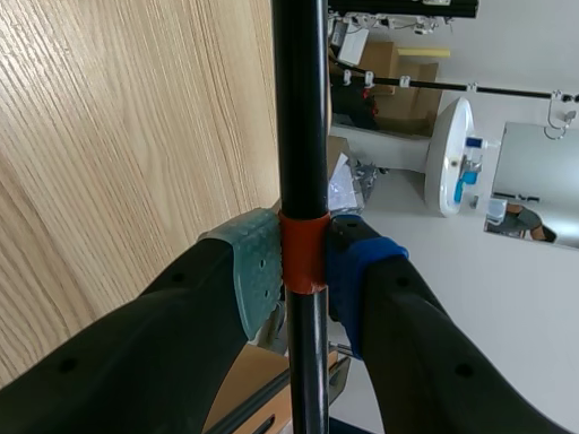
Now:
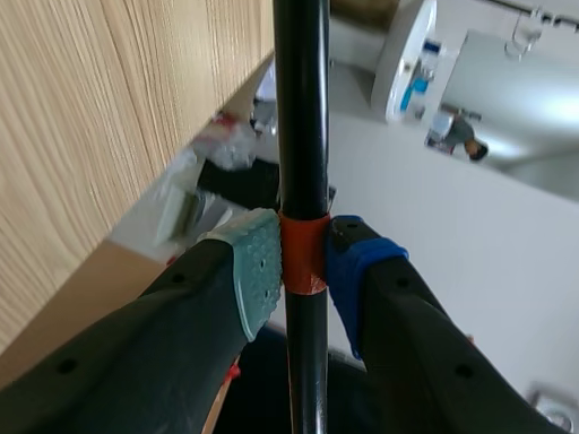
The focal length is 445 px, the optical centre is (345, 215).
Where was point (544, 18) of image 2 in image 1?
[564, 98]
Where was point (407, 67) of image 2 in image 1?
[454, 162]
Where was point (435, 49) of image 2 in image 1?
[478, 143]
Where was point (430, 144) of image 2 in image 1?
[491, 231]
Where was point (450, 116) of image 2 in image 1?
[504, 201]
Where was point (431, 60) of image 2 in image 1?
[475, 153]
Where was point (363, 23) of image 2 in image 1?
[408, 133]
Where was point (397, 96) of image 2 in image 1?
[448, 189]
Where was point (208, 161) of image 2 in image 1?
hidden
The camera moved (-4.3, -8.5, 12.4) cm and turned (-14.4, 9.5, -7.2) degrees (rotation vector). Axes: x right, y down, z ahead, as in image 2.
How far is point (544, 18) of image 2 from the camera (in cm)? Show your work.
Same point in image 1: (564, 98)
Lens distortion: small
Without the rotation = (564, 98) rotated by (14.4, -9.5, 7.2) degrees = (514, 7)
Disparity in x = 514 - 544 = -30 px
Pixels from centre = 514 - 345 = 169 px
Depth = (focal length * move right - pixels from centre * move ahead) / disparity = (445 * (-4.3) - 169 * 12.4) / (-30) = (-1913.5 - 2095.6) / (-30) = -4009.1 / (-30) = 133.6 cm
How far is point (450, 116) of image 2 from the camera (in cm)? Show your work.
Same point in image 1: (504, 201)
Lens distortion: small
Without the rotation = (504, 201) rotated by (14.4, -9.5, 7.2) degrees = (436, 105)
Disparity in x = 436 - 450 = -14 px
Pixels from centre = 436 - 345 = 91 px
Depth = (focal length * move right - pixels from centre * move ahead) / disparity = (445 * (-4.3) - 91 * 12.4) / (-14) = (-1913.5 - 1128.4) / (-14) = -3041.9 / (-14) = 217.3 cm
